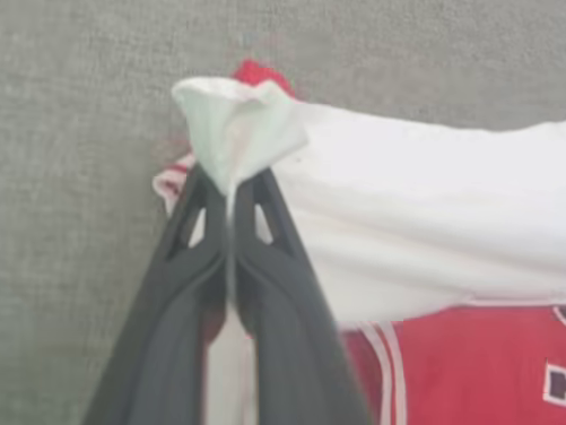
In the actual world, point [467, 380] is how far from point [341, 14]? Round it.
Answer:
0.15m
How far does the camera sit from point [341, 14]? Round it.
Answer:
0.23m
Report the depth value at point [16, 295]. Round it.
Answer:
0.16m
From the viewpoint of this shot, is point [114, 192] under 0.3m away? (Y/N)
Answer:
Y
